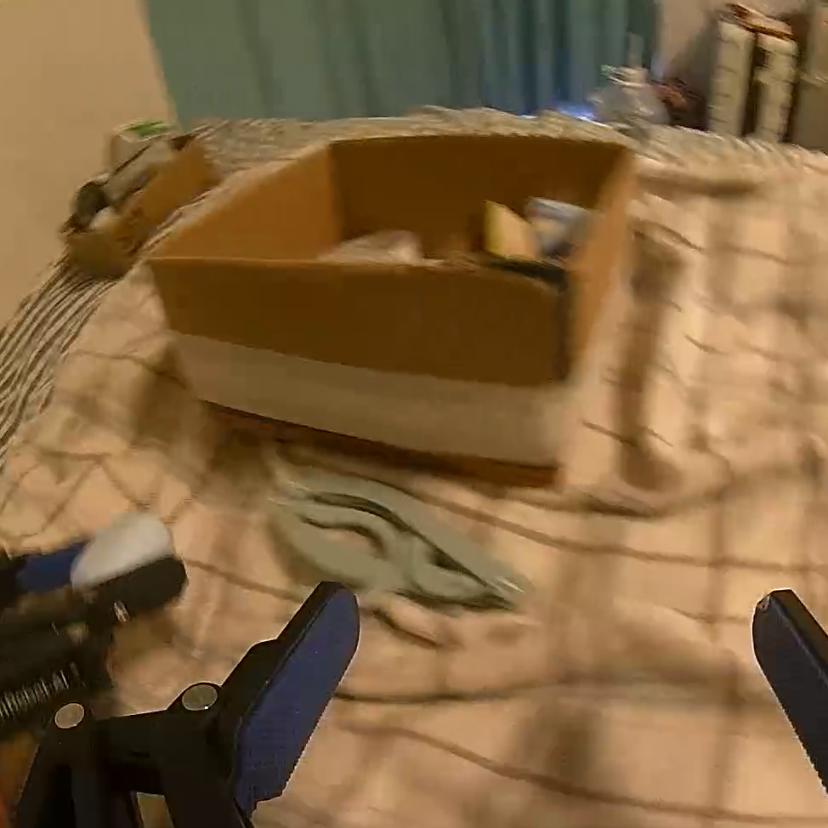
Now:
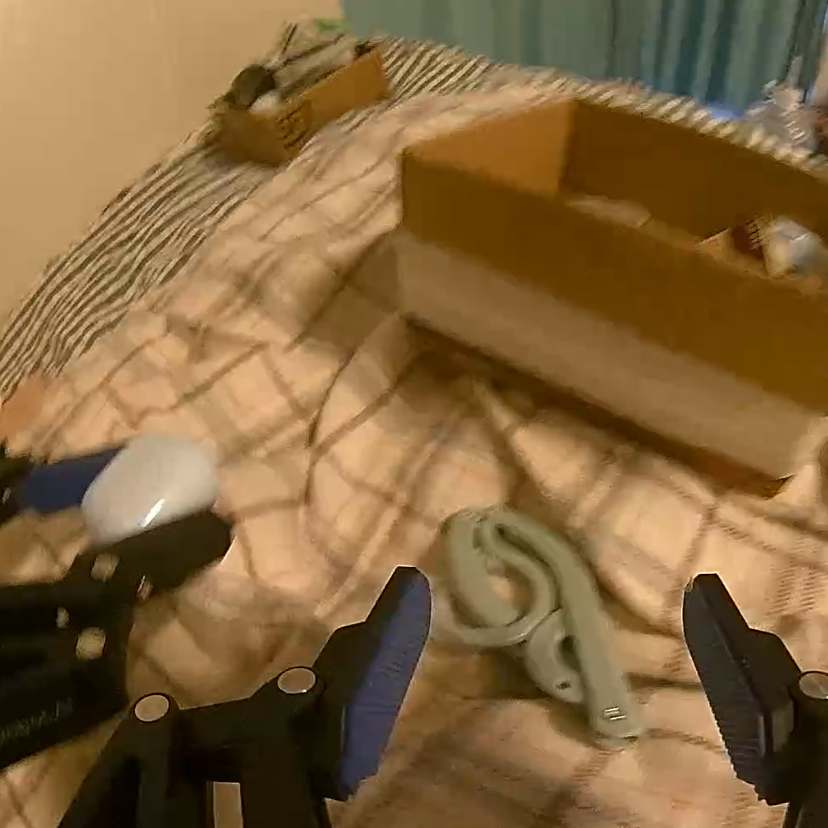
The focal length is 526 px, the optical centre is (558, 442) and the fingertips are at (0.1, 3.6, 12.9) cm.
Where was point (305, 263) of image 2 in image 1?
[127, 370]
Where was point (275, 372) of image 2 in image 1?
[115, 478]
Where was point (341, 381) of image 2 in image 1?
[167, 473]
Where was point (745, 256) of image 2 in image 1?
[477, 250]
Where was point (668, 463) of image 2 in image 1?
[435, 479]
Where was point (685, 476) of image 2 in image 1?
[454, 487]
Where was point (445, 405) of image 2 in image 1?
[254, 471]
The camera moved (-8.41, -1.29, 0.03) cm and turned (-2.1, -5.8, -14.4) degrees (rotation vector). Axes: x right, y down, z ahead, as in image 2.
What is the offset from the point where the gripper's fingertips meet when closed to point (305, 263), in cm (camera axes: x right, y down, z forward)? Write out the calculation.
Same point in image 1: (127, 370)
Lens distortion: too large to triangulate
Depth by eye ≈ 28.8 cm
Right of the camera ≈ -15.8 cm
Down from the camera ≈ -11.2 cm
From the fingertips = (right, down, depth) - fingertips = (-15.8, -11.2, 28.8) - (0.1, 3.6, 12.9) = (-15.9, -14.8, 15.9) cm
Would closing now pinch that exact spot? no
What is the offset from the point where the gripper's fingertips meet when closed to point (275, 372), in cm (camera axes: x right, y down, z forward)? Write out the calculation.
Same point in image 1: (115, 478)
Lens distortion: too large to triangulate
Depth by eye ≈ 25.9 cm
Right of the camera ≈ -15.7 cm
Down from the camera ≈ -3.9 cm
From the fingertips = (right, down, depth) - fingertips = (-15.7, -3.9, 25.9) - (0.1, 3.6, 12.9) = (-15.8, -7.5, 13.0) cm
Would closing now pinch that exact spot? no
